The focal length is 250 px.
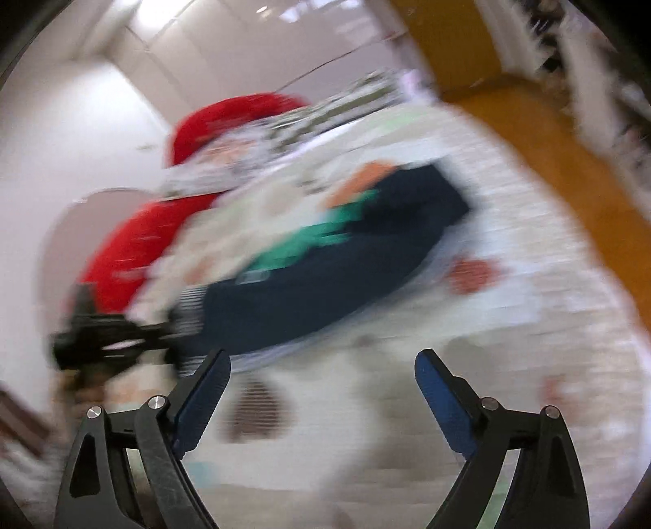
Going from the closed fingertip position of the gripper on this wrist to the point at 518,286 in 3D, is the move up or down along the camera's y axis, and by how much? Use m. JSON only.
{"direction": "up", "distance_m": 0.032}

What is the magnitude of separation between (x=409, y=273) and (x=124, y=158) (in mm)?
2347

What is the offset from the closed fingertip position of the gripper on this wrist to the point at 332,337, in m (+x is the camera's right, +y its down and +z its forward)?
(0.007, 0.008, 0.065)

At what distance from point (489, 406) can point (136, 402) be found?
48.3cm

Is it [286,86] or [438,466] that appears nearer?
[438,466]

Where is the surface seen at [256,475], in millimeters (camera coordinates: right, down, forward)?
(-49, 149, 143)

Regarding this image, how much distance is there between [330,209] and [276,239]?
90 millimetres

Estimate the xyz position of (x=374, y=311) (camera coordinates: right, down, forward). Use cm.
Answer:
(4.1, 2.4, 18.8)

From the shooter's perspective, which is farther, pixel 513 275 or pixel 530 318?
pixel 513 275

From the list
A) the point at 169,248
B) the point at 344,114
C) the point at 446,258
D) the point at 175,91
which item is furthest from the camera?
the point at 175,91

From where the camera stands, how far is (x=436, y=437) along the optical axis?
109mm

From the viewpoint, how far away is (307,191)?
0.40 m

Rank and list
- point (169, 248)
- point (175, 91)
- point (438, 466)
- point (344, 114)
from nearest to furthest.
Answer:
point (438, 466)
point (344, 114)
point (169, 248)
point (175, 91)

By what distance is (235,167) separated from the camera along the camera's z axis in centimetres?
67.7

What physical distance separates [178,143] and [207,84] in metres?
1.57

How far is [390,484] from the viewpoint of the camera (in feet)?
0.34

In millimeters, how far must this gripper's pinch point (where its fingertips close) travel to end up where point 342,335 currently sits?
63

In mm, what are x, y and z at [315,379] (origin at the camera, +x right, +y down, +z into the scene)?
(-5, 74, 177)

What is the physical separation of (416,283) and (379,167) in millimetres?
206

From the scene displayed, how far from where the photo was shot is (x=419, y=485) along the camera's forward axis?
0.312ft

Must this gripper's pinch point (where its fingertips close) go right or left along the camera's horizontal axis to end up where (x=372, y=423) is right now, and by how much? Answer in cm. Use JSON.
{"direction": "right", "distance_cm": 3.0}

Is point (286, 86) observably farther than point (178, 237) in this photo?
Yes

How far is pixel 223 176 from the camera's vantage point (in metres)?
0.69

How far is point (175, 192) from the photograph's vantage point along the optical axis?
72.1 centimetres

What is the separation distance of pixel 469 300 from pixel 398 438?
10.1cm

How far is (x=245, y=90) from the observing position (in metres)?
1.59

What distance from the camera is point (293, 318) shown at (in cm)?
21.0
